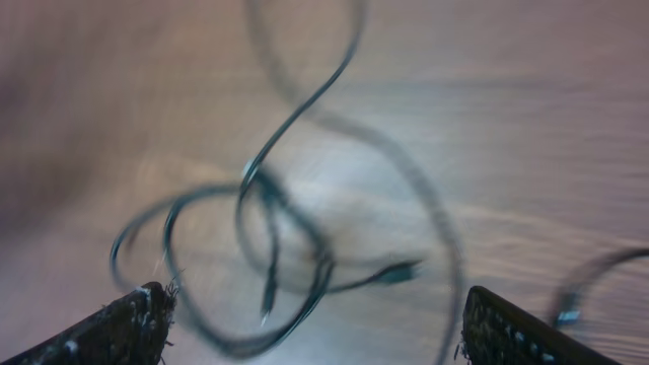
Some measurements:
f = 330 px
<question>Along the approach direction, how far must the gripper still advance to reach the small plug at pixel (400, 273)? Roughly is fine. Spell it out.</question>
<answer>fifteen centimetres</answer>
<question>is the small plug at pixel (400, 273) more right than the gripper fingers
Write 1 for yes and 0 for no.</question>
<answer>1</answer>
